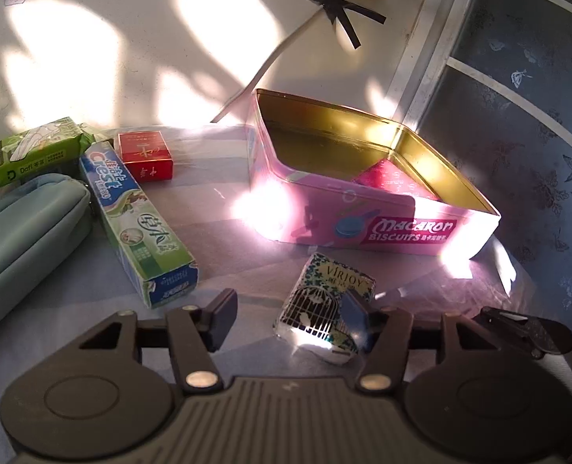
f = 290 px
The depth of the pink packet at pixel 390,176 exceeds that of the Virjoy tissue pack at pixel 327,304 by 14.5 cm.
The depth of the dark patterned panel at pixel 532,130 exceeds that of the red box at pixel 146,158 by 13.6 cm.
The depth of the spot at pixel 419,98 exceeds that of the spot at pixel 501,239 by 8.6 cm.
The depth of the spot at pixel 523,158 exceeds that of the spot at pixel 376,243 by 15.6 cm.
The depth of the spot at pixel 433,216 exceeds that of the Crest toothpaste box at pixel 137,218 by 7.6 cm.
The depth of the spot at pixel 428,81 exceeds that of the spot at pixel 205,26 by 22.9 cm.
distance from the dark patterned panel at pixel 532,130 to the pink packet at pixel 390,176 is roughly 39.9 cm
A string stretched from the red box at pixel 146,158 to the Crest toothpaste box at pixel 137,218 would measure 10.8 cm.
